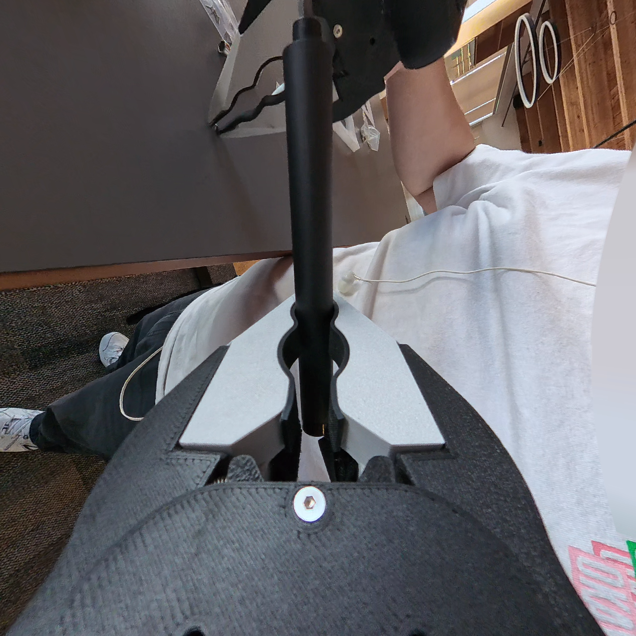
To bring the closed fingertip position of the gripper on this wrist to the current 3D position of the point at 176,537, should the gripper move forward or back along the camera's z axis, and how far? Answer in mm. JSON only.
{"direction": "back", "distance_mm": 107}

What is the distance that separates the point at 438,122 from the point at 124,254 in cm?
32.5

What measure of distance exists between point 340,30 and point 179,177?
0.14m

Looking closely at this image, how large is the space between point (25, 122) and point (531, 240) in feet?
0.99

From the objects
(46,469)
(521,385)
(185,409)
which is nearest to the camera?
(185,409)

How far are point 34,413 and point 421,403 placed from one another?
3.730 feet

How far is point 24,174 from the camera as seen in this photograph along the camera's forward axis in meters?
0.12

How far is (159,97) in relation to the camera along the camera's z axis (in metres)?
0.18

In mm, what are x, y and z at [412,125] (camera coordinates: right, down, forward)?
(103, -210, 291)

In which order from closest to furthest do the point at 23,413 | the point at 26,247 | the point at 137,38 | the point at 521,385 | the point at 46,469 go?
1. the point at 26,247
2. the point at 521,385
3. the point at 137,38
4. the point at 23,413
5. the point at 46,469

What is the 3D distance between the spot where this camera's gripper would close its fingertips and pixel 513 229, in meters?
0.17

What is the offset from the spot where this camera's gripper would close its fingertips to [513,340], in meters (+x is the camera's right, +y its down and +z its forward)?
(0.126, 0.029, 0.018)

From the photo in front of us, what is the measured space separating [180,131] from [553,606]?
271 millimetres

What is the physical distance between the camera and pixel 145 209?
16.1cm

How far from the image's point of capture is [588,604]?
128 millimetres

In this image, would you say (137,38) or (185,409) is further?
(137,38)

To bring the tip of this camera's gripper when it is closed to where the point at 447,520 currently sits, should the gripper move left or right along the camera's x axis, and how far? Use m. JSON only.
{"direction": "right", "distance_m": 0.024}

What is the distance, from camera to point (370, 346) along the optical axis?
9.4 cm

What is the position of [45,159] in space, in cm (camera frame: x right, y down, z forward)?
(-12.8, -7.4, 12.5)

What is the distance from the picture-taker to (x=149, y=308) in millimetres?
1111

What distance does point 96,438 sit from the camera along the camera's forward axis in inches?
15.17

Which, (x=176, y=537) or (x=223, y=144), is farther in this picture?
(x=223, y=144)

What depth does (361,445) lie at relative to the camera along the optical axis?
69 millimetres

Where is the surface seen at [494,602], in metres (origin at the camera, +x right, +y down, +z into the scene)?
(0.026, 0.042, 0.039)

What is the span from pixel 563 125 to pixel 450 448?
7007 millimetres

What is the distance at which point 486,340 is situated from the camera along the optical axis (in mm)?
177

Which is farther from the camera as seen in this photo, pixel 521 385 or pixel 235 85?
pixel 235 85
